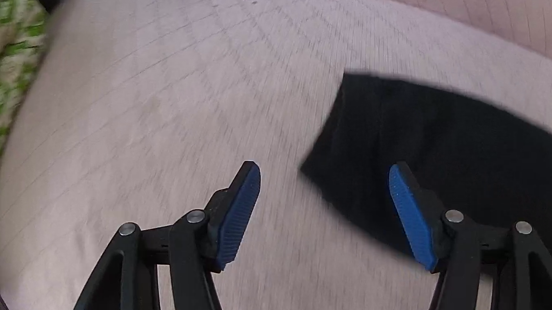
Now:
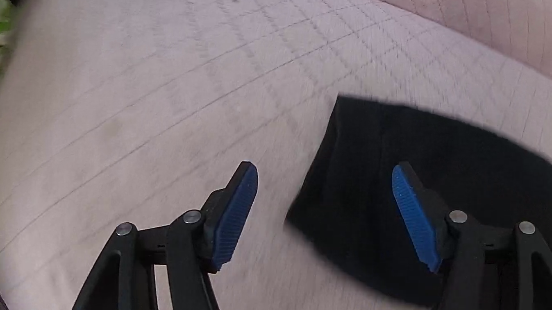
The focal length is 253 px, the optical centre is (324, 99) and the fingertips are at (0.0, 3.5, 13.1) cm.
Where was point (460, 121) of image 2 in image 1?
[458, 94]
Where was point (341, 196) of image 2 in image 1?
[347, 150]
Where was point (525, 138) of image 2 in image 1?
[527, 112]
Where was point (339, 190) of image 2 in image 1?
[345, 145]
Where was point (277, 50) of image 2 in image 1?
[293, 39]
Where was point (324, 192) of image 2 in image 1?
[332, 150]
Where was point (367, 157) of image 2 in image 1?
[369, 119]
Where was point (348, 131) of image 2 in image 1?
[352, 102]
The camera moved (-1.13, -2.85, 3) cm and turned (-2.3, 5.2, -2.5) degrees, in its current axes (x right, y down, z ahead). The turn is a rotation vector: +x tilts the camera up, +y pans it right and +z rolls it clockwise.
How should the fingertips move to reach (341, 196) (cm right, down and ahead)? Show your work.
Same point in image 1: (347, 150)
Lens distortion: too large to triangulate
Depth by eye ≈ 14.3 cm
Right of the camera ≈ 1.0 cm
Down from the camera ≈ 5.8 cm
Offset = (right, down, depth) - fingertips = (1.0, 5.8, 14.3) - (0.0, 3.5, 13.1) = (1.0, 2.3, 1.2) cm
If I closed now, would that point be between the fingertips? no
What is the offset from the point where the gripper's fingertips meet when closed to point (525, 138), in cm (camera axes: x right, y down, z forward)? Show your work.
Same point in image 1: (527, 112)
Lens distortion: significant, but it mostly cancels in the depth
Without the rotation = (527, 112) rotated by (2.3, -5.2, 2.5) degrees = (491, 109)
Disparity in x = 491 - 525 = -34 px
Pixels from centre = 491 - 324 = 167 px
Depth = (focal length * move right - pixels from centre * move ahead) / disparity = (253 * (-1.13) - 167 * 3) / (-34) = (-285.89 - 501) / (-34) = -786.89 / (-34) = 23.1 cm
Right of the camera ≈ 24.2 cm
Down from the camera ≈ 4.7 cm
Offset = (right, down, depth) - fingertips = (24.2, 4.7, 23.1) - (0.0, 3.5, 13.1) = (24.2, 1.2, 10.0) cm
If I closed now, would that point be between the fingertips? no
